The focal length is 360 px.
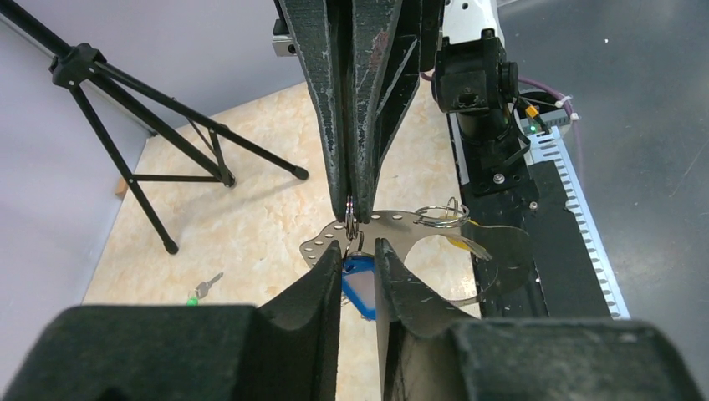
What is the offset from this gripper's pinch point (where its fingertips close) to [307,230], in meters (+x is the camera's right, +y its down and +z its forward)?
(-0.079, 0.026, 0.388)

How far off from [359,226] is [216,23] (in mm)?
680

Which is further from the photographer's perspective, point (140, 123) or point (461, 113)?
point (140, 123)

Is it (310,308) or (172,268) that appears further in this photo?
(172,268)

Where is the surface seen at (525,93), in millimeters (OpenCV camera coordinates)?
(230, -148, 500)

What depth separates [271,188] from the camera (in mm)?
613

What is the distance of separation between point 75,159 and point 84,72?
417mm

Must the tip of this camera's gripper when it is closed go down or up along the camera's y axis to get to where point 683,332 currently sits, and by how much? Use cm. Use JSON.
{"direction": "down", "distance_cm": 9.6}

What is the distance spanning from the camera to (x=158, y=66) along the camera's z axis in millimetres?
753

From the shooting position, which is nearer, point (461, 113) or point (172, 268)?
point (461, 113)

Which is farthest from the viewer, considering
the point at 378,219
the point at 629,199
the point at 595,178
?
the point at 595,178

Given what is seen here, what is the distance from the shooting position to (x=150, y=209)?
568mm

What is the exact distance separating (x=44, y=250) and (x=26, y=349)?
0.555 ft

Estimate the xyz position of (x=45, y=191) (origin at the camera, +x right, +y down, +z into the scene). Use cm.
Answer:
(-59.5, -1.7, 67.5)

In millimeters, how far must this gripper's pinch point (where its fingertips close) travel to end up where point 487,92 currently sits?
287

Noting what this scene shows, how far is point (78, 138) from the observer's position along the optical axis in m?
0.753

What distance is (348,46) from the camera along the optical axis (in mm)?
120

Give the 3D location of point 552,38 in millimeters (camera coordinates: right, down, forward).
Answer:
(282, -238, 526)

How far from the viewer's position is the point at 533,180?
431mm

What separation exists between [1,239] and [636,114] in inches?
37.89

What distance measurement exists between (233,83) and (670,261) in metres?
0.795

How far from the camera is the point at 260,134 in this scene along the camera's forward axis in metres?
0.698

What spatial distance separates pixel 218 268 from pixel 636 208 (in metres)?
0.559

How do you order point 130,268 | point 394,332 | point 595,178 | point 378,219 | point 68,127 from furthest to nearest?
point 68,127 > point 130,268 > point 595,178 > point 378,219 > point 394,332

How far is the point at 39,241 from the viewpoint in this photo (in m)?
0.650

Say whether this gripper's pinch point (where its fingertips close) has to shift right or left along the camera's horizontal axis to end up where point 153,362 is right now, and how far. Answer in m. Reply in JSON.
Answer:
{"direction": "left", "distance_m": 0.018}

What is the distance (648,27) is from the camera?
472mm
